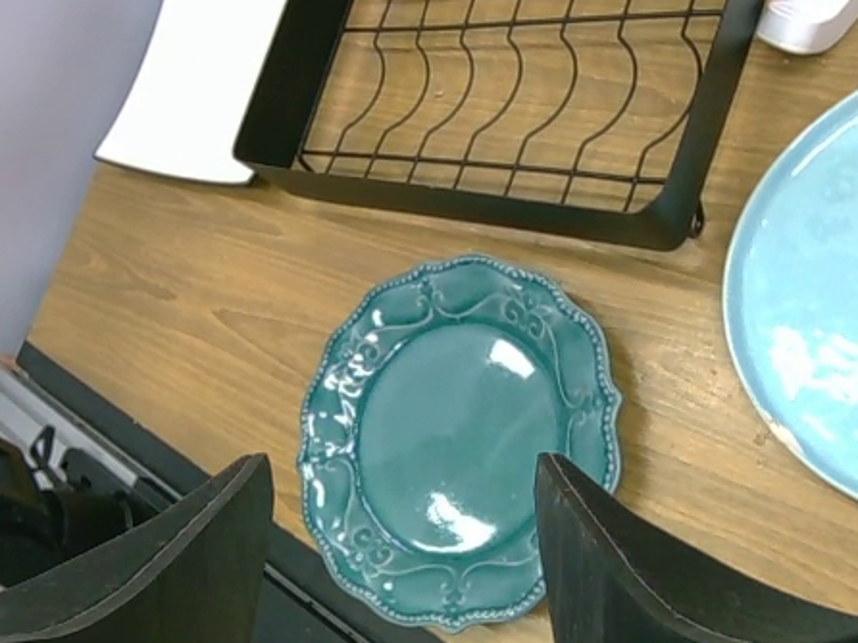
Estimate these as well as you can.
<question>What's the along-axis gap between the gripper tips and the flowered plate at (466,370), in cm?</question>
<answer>The flowered plate at (466,370) is 19.7 cm ahead.</answer>
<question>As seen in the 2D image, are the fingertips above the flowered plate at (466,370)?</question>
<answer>No.</answer>
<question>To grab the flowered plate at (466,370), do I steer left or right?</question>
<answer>Should be right.</answer>
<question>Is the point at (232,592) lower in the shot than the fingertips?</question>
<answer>Yes.</answer>
